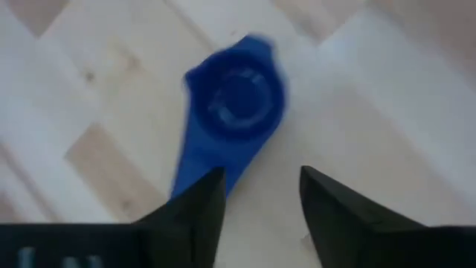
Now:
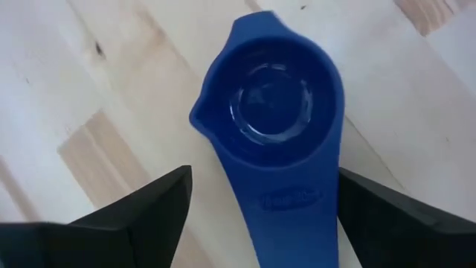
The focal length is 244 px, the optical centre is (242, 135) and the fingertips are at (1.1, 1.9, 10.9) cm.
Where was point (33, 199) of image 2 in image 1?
[49, 196]
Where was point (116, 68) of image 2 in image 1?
[103, 88]
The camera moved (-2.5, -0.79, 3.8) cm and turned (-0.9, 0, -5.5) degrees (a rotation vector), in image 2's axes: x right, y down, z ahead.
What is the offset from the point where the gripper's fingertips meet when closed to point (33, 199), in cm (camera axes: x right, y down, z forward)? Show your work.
Same point in image 1: (49, 196)
Lens distortion: small
Without the rotation = (49, 196) rotated by (0.9, 0, 5.5) degrees = (45, 173)
Disparity in y = 173 − 199 = -26 px
Pixels from centre = 173 − 135 = 38 px
Depth = (focal length × move down − pixels from centre × move ahead) / disparity = (244 × (-0.79) − 38 × 3.8) / (-26) = (-192.76 − 144.4) / (-26) = -337.16 / (-26) = 13.0 cm
Right of the camera ≈ -11.3 cm
Down from the camera ≈ 3.4 cm
Offset = (right, down, depth) − fingertips = (-11.3, 3.4, 13.0) − (1.1, 1.9, 10.9) = (-12.4, 1.5, 2.1) cm
Between the fingers? no
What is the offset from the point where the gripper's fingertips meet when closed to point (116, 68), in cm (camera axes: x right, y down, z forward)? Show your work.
Same point in image 1: (103, 88)
Lens distortion: small
Without the rotation = (103, 88) rotated by (0.9, 0, 5.5) degrees = (108, 71)
Disparity in x = 108 − 116 = -8 px, too small to triangulate
Depth by eye ≈ 12.2 cm
Right of the camera = (x − centre x) × depth / focal length = (116 − 242) × 12.2 / 244 = -6.3 cm
Down from the camera = (y − centre y) × depth / focal length = (68 − 135) × 12.2 / 244 = -3.4 cm
Offset = (right, down, depth) − fingertips = (-6.3, -3.4, 12.2) − (1.1, 1.9, 10.9) = (-7.4, -5.3, 1.3) cm
Between the fingers? no
